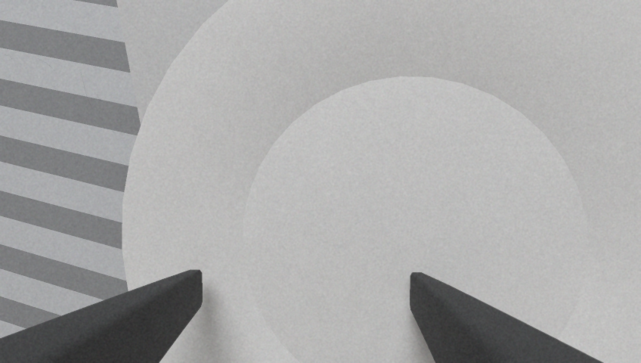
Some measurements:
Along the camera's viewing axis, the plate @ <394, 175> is six inches out.
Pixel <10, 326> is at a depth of seven inches.
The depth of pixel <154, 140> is six inches.
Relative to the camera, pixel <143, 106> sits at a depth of six inches.
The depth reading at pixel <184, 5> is six inches.
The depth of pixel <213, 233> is six inches.
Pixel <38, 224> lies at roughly seven inches from the camera.
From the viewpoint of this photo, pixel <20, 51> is seven inches away.
